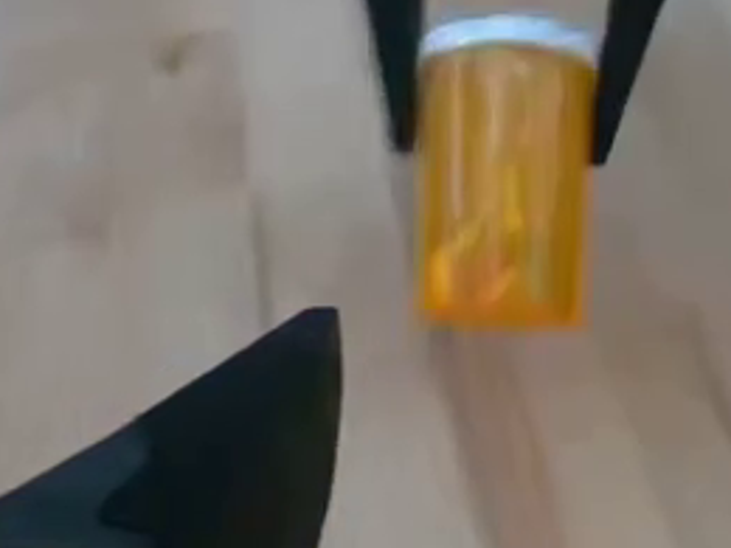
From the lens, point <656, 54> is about 325 mm away.
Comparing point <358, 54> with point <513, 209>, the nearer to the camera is point <513, 209>.
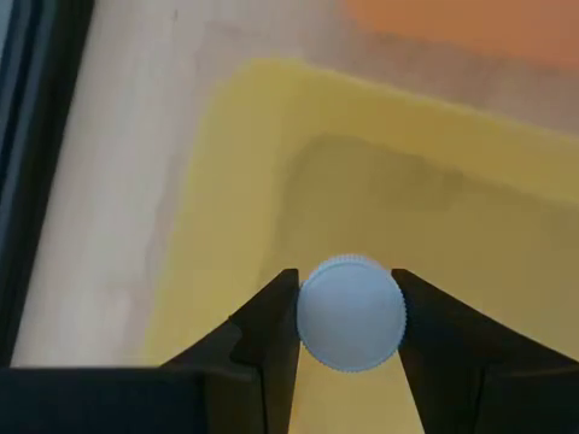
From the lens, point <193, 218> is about 183 mm away.
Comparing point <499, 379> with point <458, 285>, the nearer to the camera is point <499, 379>.
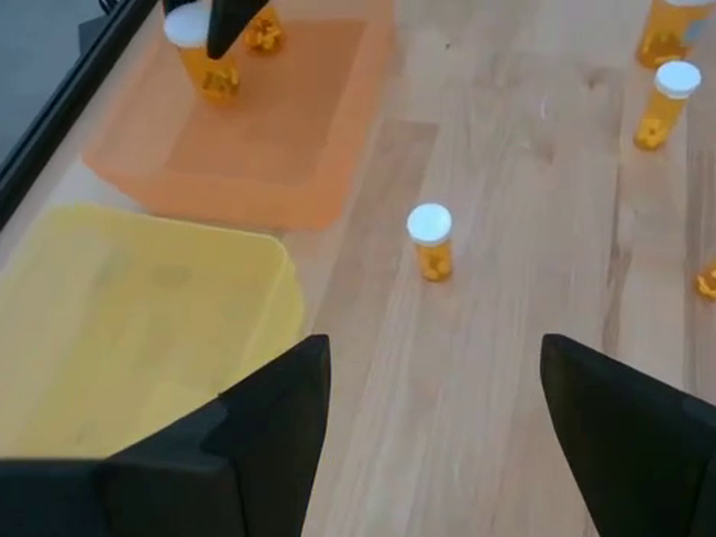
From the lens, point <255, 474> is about 67 mm away.
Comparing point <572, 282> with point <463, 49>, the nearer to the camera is point <572, 282>.
